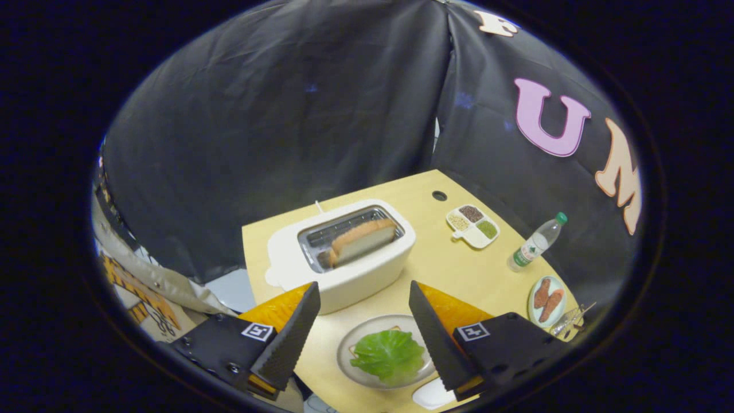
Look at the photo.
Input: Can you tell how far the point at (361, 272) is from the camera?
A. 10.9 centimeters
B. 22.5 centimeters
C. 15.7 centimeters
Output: B
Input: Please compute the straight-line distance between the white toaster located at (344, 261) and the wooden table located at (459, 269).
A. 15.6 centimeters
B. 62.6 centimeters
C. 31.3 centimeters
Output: C
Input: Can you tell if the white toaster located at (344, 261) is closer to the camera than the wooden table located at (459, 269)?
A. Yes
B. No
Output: A
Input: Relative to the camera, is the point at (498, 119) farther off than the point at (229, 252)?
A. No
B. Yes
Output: A
